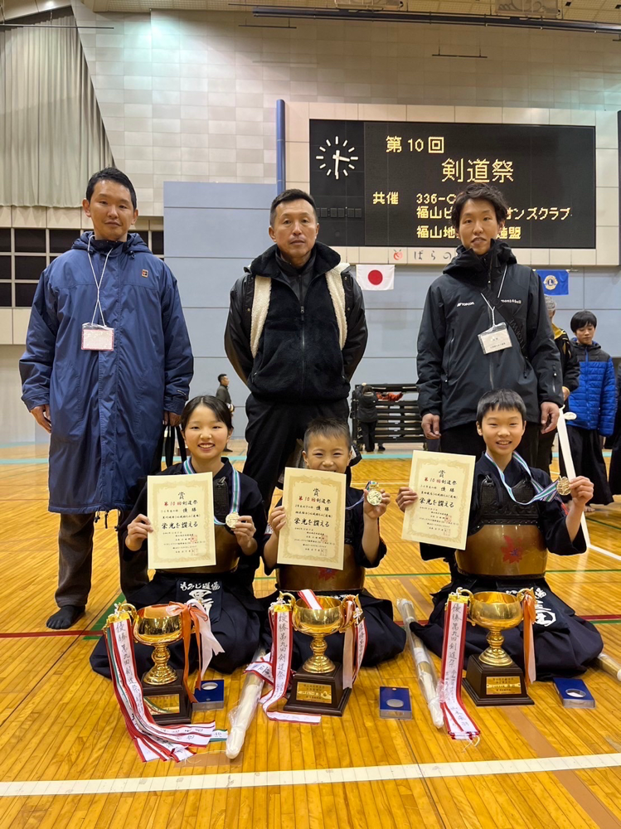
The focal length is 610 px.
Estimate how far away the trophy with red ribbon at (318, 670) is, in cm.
181.7
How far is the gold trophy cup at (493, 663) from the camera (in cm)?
185.5
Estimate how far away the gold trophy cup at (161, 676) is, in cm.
175.6
